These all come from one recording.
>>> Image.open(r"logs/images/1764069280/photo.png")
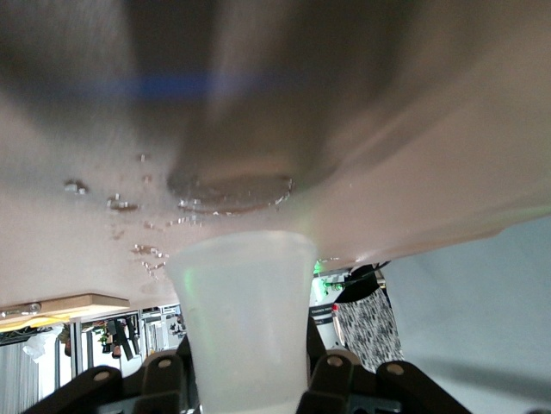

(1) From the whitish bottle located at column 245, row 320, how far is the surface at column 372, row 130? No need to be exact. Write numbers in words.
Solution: Eight centimetres.
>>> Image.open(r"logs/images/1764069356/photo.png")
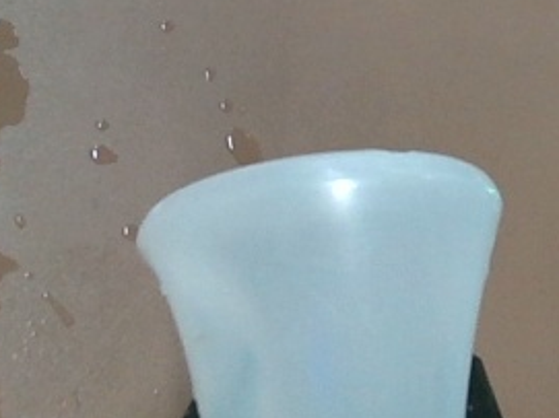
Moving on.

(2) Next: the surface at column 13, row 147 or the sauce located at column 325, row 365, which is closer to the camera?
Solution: The sauce located at column 325, row 365.
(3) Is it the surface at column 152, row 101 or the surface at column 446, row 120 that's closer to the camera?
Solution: The surface at column 152, row 101.
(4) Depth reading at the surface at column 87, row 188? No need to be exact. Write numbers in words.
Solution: Thirty-two centimetres.
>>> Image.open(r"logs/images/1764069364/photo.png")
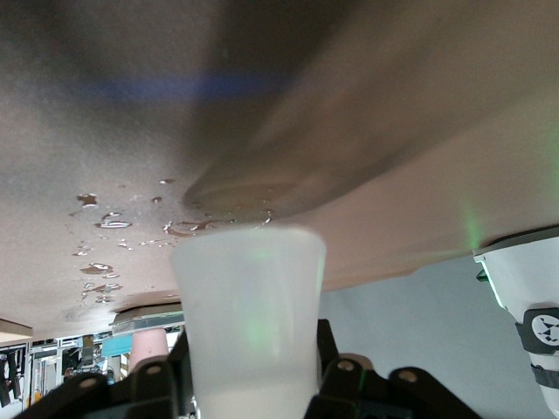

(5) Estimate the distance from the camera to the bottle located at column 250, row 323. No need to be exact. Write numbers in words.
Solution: Eleven centimetres.
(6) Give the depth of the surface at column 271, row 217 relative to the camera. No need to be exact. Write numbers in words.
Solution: Seventeen centimetres.
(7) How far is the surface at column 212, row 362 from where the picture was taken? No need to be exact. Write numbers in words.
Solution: Eleven centimetres.
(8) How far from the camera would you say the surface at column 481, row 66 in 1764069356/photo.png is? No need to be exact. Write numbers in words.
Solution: Forty-one centimetres.
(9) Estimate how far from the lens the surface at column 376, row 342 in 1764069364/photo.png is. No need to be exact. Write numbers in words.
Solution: One hundred seventy-four centimetres.
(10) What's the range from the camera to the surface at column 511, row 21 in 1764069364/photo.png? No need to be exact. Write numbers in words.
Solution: Seven centimetres.
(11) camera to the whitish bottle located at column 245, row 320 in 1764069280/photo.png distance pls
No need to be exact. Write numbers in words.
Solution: Eleven centimetres.
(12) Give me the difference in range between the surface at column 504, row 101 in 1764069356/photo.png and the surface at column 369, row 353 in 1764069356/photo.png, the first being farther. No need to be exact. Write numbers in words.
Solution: Twenty-nine centimetres.
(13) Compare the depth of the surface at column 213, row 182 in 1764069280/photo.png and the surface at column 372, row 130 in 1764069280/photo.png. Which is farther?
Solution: The surface at column 213, row 182 in 1764069280/photo.png.
